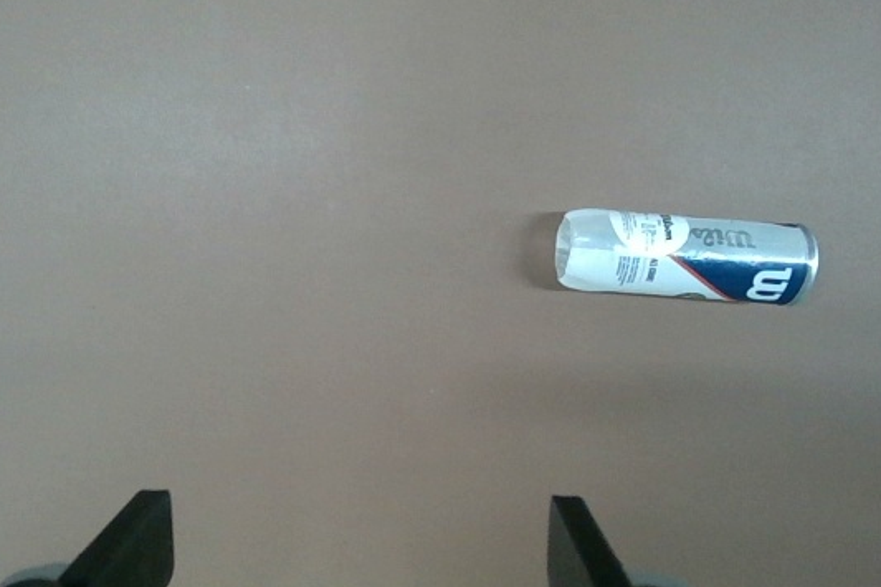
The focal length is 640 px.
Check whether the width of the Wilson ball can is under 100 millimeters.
yes
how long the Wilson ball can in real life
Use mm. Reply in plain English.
Maybe 226 millimeters.
